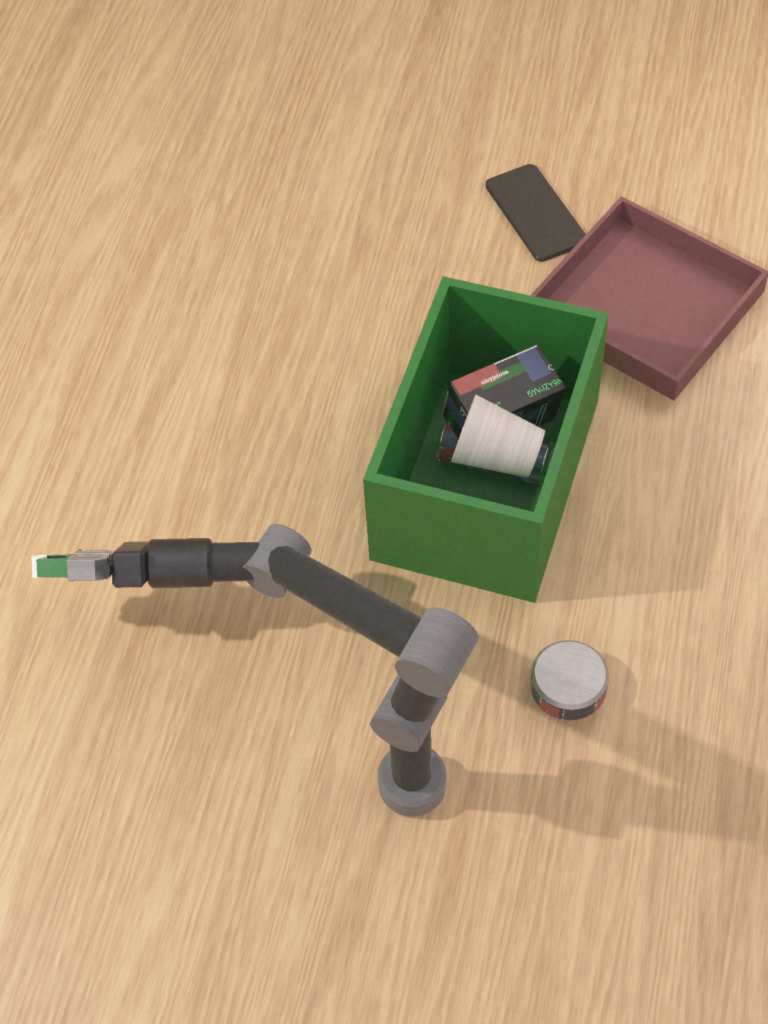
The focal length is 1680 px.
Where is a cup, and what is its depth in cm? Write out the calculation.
Location: (498, 440)
Opposite edges: (463, 428), (537, 454)
Size in pixels = √((537 - 463)² + (454 - 428)²) = 78 px
Physical size ≈ 8.7 cm
Distance = focal length · physical size / size in pixels = 1680 · 8.7 / 78 = 187.4 cm
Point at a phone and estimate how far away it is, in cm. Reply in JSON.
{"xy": [535, 212], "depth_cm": 223.8}
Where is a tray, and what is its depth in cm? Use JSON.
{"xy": [656, 293], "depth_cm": 216.2}
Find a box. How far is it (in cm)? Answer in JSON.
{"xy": [508, 389], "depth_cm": 193.7}
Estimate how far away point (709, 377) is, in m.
2.090
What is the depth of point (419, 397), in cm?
195.5
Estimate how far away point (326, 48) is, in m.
2.435
